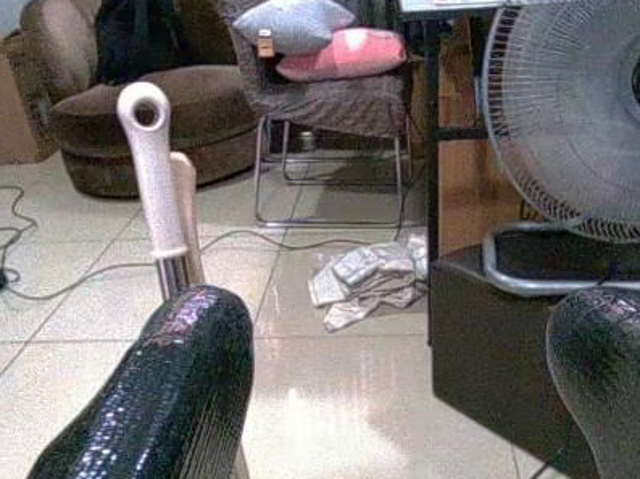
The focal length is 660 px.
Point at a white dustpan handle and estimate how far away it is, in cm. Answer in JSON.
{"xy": [150, 141], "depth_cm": 39.1}
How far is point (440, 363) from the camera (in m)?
1.203
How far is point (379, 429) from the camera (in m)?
1.187
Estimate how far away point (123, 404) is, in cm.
6.7
